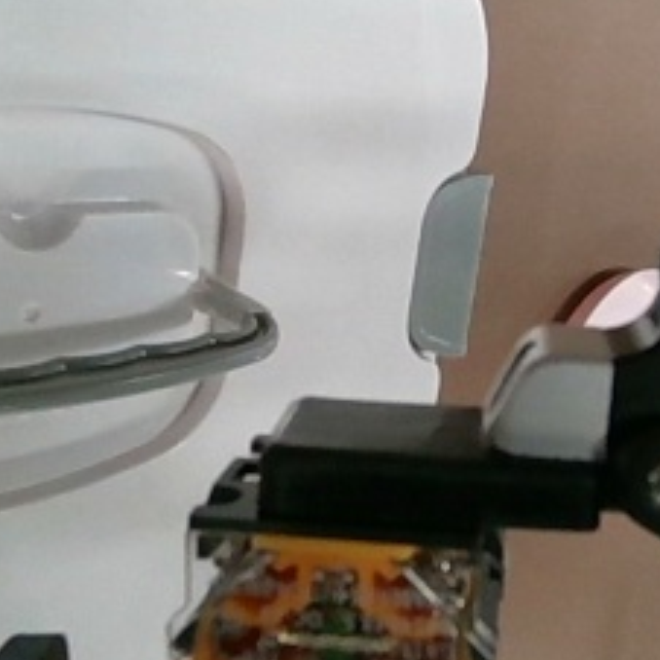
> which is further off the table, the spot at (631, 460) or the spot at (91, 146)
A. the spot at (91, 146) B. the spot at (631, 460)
B
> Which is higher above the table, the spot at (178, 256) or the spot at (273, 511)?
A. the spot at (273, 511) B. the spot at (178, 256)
A
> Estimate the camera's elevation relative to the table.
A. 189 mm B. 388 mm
B
